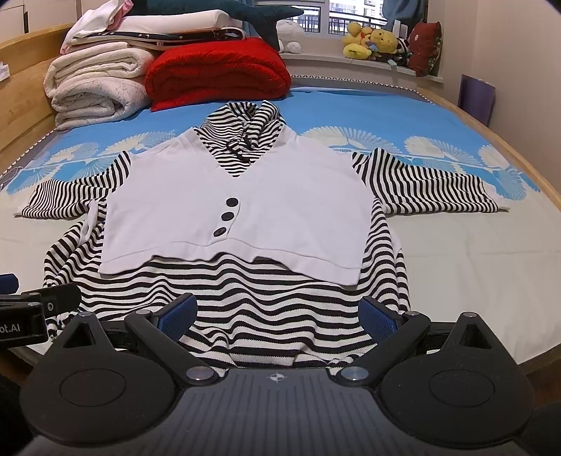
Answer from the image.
Operator: Depth estimate for the folded red blanket seen at (217, 70), please.
Robot: The folded red blanket seen at (217, 70) sits about 818 mm away.
Operator: Straight-line distance, the folded red blanket seen at (217, 70) to point (264, 75)?
Robot: About 179 mm.
Operator: Please determine whether point (379, 106) is closer to the camera than point (494, 155).
Robot: no
Operator: What is the depth value of point (294, 151)?
Robot: Its depth is about 575 mm.
Operator: Find the real distance, not the image one, between point (475, 336) and point (494, 155).
Robot: Estimated: 932 mm.
Operator: depth of point (285, 101)
Robot: About 917 mm.
Operator: does point (412, 207) sit further than 600 mm away from the lens
Robot: no
